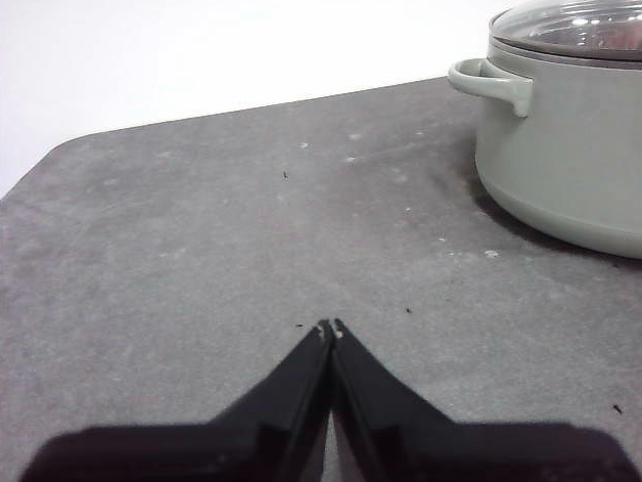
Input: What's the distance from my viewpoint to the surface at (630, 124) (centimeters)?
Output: around 25.8 cm
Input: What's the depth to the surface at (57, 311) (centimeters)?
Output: around 35.4 cm
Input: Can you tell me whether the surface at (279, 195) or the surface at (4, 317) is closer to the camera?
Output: the surface at (4, 317)
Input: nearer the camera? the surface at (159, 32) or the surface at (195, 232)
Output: the surface at (195, 232)
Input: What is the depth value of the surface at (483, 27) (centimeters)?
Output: around 73.8 cm
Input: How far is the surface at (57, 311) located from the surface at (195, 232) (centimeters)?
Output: around 12.6 cm
